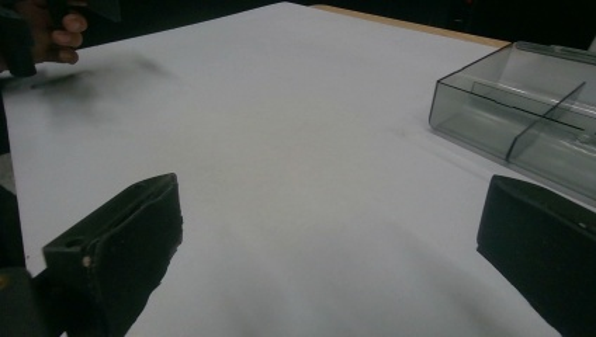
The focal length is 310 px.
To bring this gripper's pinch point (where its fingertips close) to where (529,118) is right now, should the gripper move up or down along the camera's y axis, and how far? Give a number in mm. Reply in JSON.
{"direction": "up", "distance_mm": 36}

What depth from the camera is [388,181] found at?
0.684 feet

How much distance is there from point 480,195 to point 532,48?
0.551 ft

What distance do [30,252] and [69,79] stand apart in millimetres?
285

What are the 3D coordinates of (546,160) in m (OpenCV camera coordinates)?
(0.155, -0.005, 0.189)

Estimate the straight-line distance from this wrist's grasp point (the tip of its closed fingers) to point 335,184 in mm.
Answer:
98

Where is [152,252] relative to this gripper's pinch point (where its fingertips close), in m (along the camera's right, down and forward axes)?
(-0.044, 0.014, -0.039)

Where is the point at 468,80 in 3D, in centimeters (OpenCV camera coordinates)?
(14.1, -7.2, 25.0)

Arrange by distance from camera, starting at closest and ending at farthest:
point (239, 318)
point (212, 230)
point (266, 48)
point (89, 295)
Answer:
point (89, 295) < point (239, 318) < point (212, 230) < point (266, 48)

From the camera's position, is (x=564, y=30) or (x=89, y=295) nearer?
(x=89, y=295)

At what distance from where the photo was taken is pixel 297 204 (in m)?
0.20

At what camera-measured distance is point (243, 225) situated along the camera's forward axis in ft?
0.61

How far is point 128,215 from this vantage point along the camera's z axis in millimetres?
67

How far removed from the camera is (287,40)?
1.479 feet

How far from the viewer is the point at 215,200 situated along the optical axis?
0.671 feet

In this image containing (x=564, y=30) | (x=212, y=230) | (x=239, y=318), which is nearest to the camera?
(x=239, y=318)

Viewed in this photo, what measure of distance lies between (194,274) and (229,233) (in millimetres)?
30

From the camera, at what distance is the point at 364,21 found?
1.635 feet

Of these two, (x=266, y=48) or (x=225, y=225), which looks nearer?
(x=225, y=225)

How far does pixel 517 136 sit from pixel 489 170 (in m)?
0.03

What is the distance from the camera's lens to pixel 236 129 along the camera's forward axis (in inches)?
10.59

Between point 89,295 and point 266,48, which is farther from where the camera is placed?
point 266,48

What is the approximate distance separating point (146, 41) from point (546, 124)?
521 mm

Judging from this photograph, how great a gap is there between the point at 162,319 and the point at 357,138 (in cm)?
18.2

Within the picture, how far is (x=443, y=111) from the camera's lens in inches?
8.92

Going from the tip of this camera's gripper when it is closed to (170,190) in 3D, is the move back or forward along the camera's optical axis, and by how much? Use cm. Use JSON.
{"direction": "back", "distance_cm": 3.1}

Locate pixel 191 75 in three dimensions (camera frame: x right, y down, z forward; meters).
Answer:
(-0.128, -0.113, 0.369)
